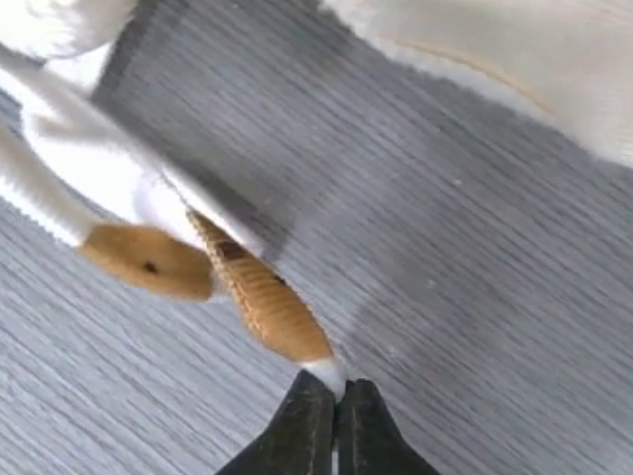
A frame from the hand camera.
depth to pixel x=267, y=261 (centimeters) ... 17.9
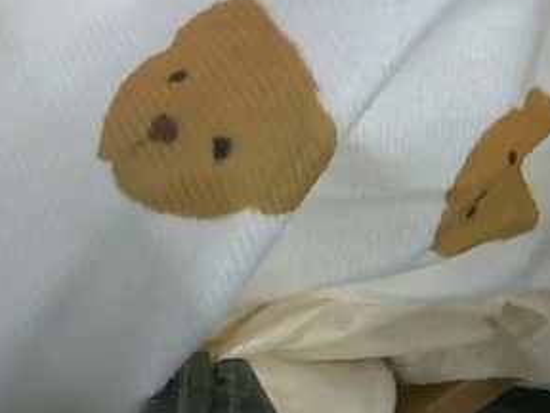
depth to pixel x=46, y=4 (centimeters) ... 11.5
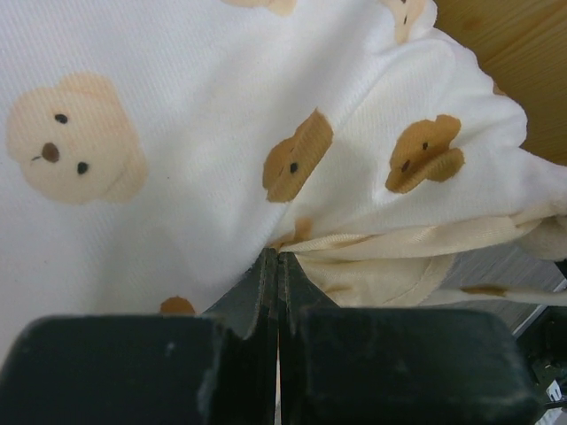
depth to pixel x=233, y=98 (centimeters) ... 12.1
